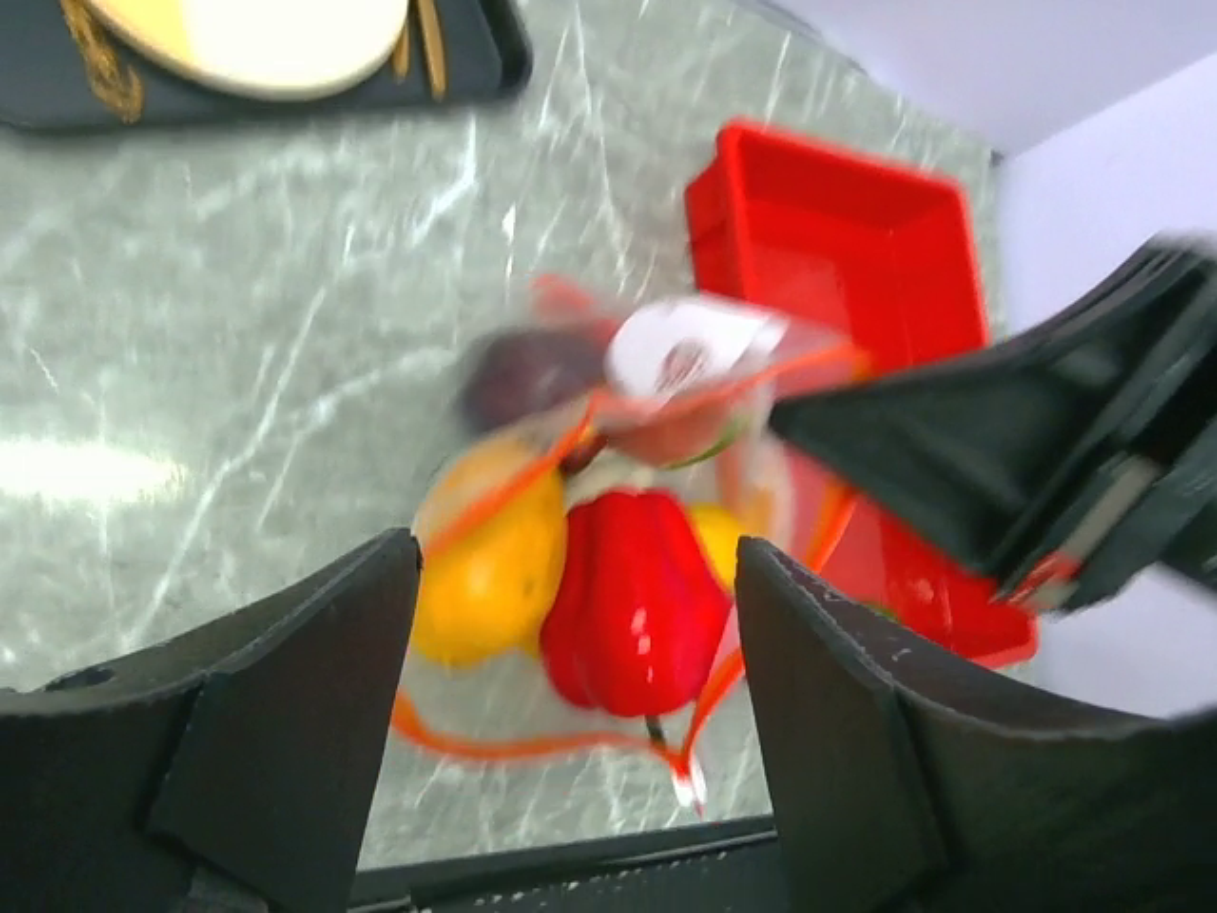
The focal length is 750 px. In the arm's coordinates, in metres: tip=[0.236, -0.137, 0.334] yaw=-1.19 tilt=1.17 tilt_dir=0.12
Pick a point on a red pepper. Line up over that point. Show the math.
Red pepper: at (632, 632)
Where the gripper would land: (293, 593)
Offset right in the picture ~ 0.065 m
Offset up in the picture ~ -0.016 m
Picture right, in the arm's axes = (cos(yaw), sin(yaw)) = (cos(-1.19), sin(-1.19)) = (0.372, -0.928)
Picture up, in the arm's axes = (-sin(yaw), cos(yaw)) = (0.928, 0.372)
Move = offset right * picture right + offset up * picture up = 0.065 * (0.372, -0.928) + (-0.016) * (0.928, 0.372) = (0.009, -0.066) m
New position = tip + move = (0.236, -0.137) + (0.009, -0.066) = (0.245, -0.203) m
Length of the move = sqrt(0.009**2 + (-0.066)**2) = 0.067 m
Lined up before the move (within 0.02 m)? 0.067 >= 0.02, so no
